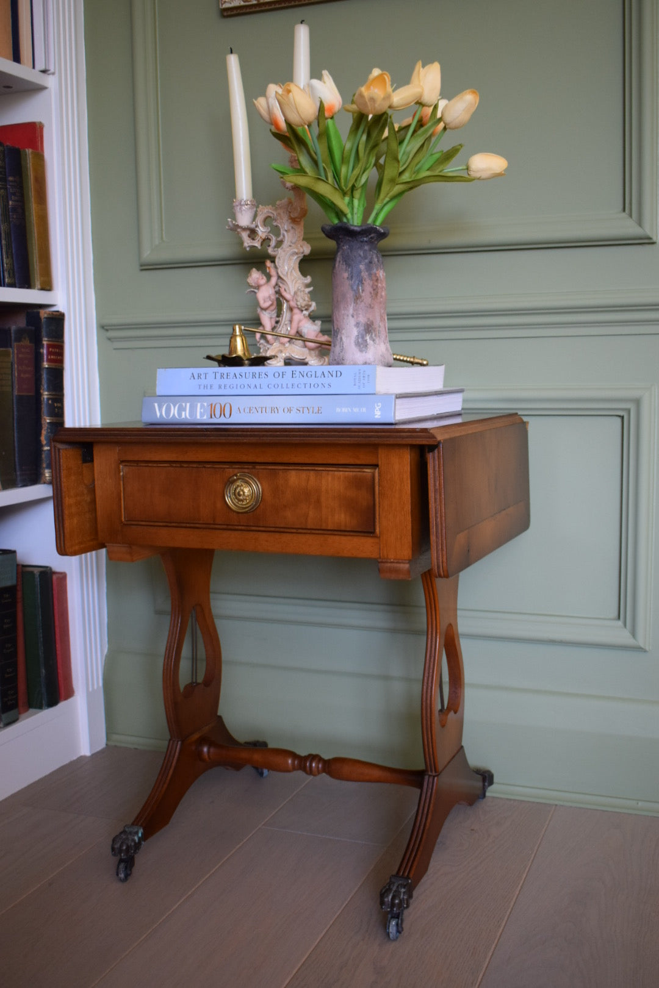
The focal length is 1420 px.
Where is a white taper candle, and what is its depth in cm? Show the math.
Position in the image: (239, 130)
Edge pixels: (232, 52), (245, 197)
Size in pixels = √((245 - 232)² + (197 - 52)²) = 146 px
True size ≈ 19.2 cm
Distance = focal length · true size / size in pixels = 1420 · 19.2 / 146 = 186.7 cm
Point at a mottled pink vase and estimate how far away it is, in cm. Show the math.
Position in the image: (359, 296)
Edge pixels: (355, 226), (362, 363)
Size in pixels = √((362 - 355)² + (363 - 226)²) = 137 px
True size ≈ 17.2 cm
Distance = focal length · true size / size in pixels = 1420 · 17.2 / 137 = 178.3 cm
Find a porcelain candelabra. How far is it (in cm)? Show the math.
Position in the image: (280, 280)
Edge pixels: (266, 207), (298, 361)
Size in pixels = √((298 - 266)² + (361 - 207)²) = 157 px
True size ≈ 21.3 cm
Distance = focal length · true size / size in pixels = 1420 · 21.3 / 157 = 192.6 cm
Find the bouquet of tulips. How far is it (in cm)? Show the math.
Position in the image: (371, 140)
Edge pixels: (272, 132), (507, 162)
Size in pixels = √((507 - 272)² + (162 - 132)²) = 237 px
True size ≈ 29.7 cm
Distance = focal length · true size / size in pixels = 1420 · 29.7 / 237 = 177.9 cm
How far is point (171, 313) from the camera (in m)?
2.201
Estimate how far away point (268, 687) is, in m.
2.196
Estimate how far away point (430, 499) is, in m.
1.591
